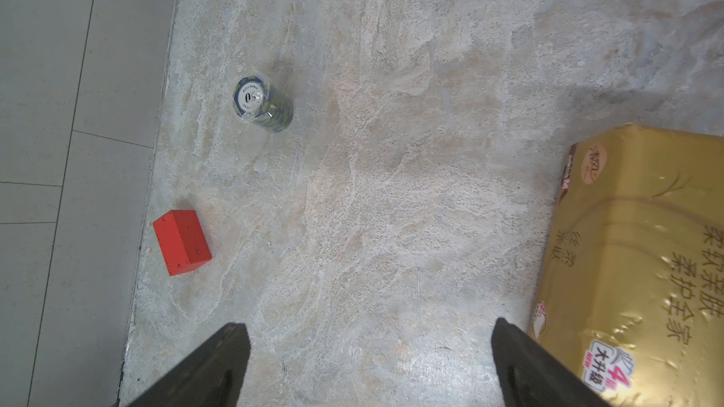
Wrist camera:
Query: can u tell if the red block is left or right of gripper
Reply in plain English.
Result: The red block is positioned to the gripper's left.
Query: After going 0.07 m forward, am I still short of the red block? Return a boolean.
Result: true
